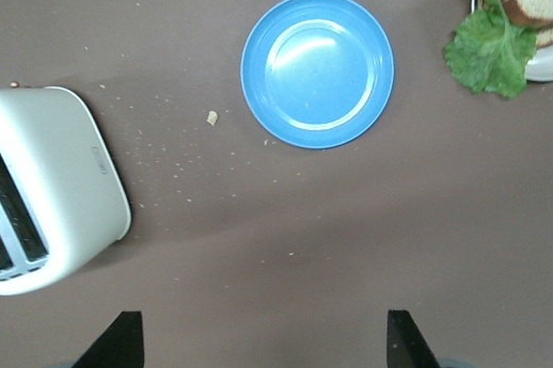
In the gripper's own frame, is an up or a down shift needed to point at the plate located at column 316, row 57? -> up
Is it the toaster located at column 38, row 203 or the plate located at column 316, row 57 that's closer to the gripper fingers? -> toaster
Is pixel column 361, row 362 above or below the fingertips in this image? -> below
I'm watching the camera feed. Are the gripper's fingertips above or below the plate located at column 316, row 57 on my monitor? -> below
